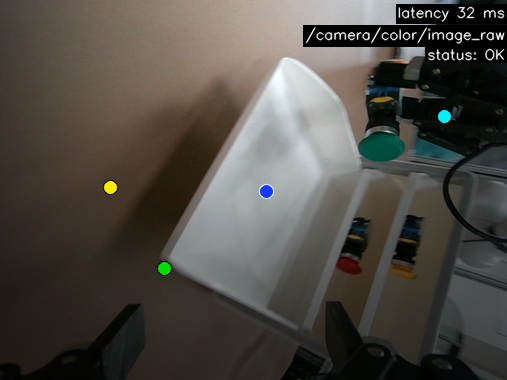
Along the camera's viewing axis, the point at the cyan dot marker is 31.2 cm out.
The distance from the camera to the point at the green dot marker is 38.5 cm.
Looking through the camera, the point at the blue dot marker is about 40.9 cm away.
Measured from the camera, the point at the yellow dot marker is 30.0 cm away.
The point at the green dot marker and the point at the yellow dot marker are 13.4 cm apart.
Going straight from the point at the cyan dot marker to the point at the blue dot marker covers 21.7 cm.
